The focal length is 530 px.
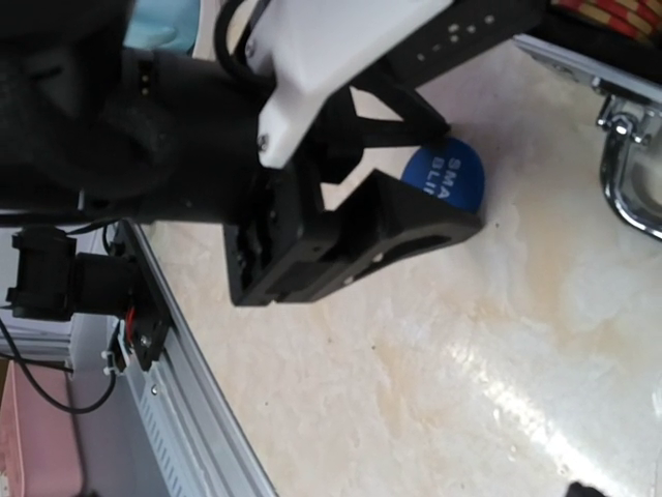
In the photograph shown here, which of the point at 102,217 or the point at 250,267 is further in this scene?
the point at 250,267

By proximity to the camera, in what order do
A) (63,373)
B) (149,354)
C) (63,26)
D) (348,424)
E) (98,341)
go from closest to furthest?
1. (63,26)
2. (348,424)
3. (149,354)
4. (98,341)
5. (63,373)

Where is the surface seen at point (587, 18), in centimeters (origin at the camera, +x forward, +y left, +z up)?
(15.2, -8.4, 7.4)

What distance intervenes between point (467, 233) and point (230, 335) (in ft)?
0.72

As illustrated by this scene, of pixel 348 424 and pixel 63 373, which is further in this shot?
pixel 63 373

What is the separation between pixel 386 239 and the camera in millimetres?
164

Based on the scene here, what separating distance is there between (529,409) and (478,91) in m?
0.14

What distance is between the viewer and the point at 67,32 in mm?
78

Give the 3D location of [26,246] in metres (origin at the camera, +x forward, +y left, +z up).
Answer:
(0.430, 0.266, 0.002)

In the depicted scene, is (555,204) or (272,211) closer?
(272,211)

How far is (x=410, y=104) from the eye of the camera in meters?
0.22

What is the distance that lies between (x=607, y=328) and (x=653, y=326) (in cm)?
1.7

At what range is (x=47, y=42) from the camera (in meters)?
0.08

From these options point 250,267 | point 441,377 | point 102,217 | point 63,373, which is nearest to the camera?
point 102,217

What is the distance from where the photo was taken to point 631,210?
0.16 metres

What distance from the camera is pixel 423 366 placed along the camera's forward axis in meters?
0.24

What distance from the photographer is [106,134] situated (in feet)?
0.46

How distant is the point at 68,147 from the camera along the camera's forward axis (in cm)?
12.2

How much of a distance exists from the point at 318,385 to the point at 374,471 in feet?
0.20

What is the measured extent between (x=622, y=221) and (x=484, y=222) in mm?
66

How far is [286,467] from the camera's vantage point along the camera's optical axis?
0.31 m

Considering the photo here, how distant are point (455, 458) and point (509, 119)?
149 millimetres

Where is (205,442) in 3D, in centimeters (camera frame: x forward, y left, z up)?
(39.2, 9.4, -15.1)
